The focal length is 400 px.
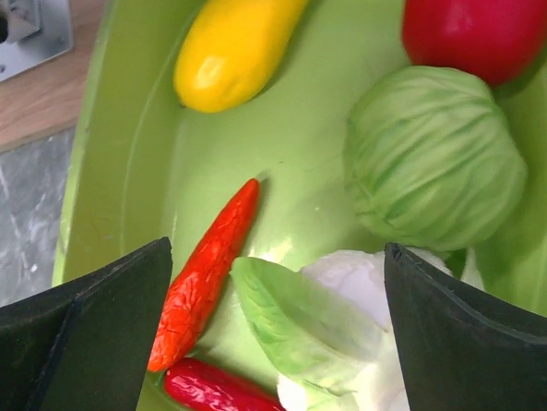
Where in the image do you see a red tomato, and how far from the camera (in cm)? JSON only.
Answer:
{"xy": [478, 20], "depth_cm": 19.0}

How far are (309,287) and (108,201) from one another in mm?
157

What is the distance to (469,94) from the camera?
17.8 centimetres

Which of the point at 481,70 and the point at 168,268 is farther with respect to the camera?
the point at 481,70

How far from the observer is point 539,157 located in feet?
0.720

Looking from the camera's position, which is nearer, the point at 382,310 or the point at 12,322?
the point at 12,322

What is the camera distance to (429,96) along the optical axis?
177mm

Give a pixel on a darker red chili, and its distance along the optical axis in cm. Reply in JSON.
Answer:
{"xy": [216, 395], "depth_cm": 26.6}

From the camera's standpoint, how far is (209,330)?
29.6cm

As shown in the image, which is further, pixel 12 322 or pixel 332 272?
pixel 332 272

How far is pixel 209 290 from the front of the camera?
0.276 metres

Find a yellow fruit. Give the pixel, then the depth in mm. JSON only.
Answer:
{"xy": [238, 40], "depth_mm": 253}

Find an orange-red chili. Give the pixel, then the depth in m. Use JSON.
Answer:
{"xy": [206, 276], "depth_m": 0.275}

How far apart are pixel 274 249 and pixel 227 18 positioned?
15.7 centimetres

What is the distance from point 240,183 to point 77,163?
0.108 meters

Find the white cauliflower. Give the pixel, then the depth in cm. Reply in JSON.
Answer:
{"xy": [353, 284], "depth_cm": 18.0}

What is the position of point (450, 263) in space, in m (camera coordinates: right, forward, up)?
(0.091, 0.202, -0.030)

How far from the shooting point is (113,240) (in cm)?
27.4

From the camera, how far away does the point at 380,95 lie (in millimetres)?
193

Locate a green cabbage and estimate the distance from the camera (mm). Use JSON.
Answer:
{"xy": [432, 155], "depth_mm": 169}

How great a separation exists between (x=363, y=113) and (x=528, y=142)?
0.113m

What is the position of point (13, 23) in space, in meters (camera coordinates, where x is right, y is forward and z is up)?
(-0.236, 0.367, 0.165)

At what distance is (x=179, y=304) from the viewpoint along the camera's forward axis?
0.272 meters
